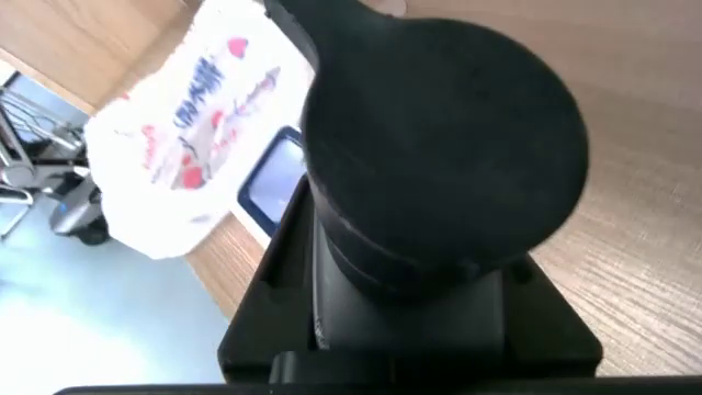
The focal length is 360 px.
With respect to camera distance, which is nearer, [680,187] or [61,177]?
[680,187]

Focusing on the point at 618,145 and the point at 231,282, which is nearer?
the point at 618,145

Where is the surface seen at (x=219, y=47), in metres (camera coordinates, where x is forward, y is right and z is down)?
(0.493, -0.178, -0.204)

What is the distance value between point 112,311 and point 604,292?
1.88 m

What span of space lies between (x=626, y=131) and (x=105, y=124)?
58.3 cm

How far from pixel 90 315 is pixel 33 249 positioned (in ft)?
3.31

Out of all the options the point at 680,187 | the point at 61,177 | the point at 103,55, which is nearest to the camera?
the point at 680,187

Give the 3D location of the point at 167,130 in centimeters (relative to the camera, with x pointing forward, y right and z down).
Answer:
(51.2, -26.0, -9.4)

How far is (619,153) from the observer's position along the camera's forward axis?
0.26m

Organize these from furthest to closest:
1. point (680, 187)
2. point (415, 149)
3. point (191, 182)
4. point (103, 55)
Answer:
point (103, 55) > point (191, 182) > point (680, 187) > point (415, 149)

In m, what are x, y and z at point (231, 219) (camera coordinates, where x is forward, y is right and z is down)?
(0.420, -0.137, 0.028)

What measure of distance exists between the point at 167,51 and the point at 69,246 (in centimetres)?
184.5

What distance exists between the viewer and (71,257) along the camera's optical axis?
197.6 centimetres

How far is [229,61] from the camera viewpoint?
1.665 feet

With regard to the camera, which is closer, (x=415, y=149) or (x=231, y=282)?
(x=415, y=149)

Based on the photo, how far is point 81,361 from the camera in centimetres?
151.8

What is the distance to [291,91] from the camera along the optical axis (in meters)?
0.48

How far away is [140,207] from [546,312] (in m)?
0.45

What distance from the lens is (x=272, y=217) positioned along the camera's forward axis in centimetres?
31.2

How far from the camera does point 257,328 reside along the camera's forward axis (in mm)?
73

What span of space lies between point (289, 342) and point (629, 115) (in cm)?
31.9

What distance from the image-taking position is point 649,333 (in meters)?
0.21

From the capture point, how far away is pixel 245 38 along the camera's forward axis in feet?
1.61
